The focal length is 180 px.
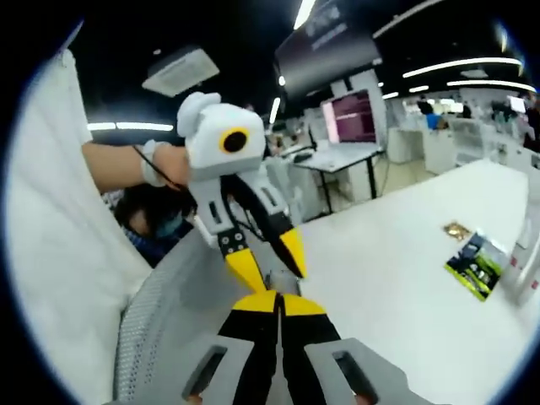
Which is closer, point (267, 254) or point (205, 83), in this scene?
point (267, 254)

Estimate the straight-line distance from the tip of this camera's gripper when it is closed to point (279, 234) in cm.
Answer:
4.9

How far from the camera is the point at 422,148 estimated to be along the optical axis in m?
2.50

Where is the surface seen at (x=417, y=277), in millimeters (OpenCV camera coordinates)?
(226, 111, 219)

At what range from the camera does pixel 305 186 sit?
5.145 ft

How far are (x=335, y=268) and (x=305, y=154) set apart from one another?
1.906ft

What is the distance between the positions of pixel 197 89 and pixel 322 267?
3.70 m

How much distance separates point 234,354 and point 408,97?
536.3 centimetres

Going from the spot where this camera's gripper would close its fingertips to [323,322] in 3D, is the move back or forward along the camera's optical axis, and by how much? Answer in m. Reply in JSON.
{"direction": "back", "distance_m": 0.054}

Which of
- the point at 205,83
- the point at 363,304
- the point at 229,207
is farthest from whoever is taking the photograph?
the point at 205,83

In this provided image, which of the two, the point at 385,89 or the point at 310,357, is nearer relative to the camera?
the point at 310,357

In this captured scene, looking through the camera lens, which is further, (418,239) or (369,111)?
(369,111)

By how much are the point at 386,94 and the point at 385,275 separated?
16.803 feet

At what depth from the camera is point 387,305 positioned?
203mm

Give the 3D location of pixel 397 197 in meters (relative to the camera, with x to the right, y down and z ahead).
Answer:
(0.367, -0.043, 0.479)

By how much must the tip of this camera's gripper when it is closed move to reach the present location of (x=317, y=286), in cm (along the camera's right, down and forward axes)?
(5.3, 7.9, 16.5)

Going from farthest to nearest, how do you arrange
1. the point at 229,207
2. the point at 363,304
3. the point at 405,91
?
the point at 405,91
the point at 363,304
the point at 229,207

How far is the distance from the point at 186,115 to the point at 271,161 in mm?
892

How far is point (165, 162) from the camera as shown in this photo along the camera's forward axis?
0.625 ft

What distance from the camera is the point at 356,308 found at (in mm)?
223

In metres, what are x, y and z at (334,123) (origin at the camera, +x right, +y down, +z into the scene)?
(0.250, -0.410, 0.747)

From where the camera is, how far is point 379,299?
0.22 m

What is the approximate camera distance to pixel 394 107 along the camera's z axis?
11.012 feet

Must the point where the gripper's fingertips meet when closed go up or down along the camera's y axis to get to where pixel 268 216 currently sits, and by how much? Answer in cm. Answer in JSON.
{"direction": "up", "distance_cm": 5.0}

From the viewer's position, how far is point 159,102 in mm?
2264

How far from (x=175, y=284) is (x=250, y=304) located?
12.7cm

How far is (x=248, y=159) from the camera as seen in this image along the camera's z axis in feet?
0.56
